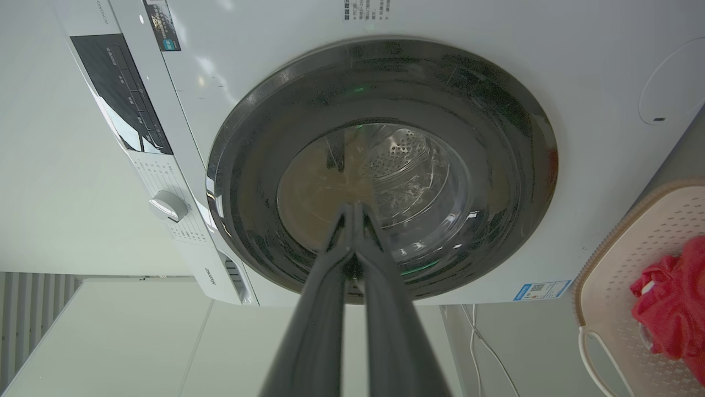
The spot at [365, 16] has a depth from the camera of 28 cm.
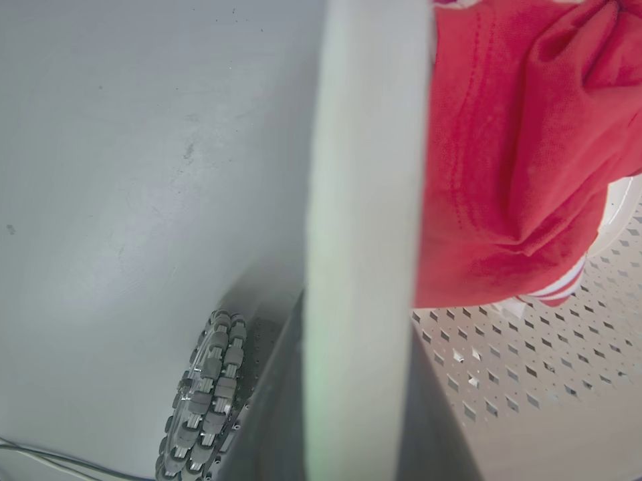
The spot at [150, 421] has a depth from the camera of 54 cm.
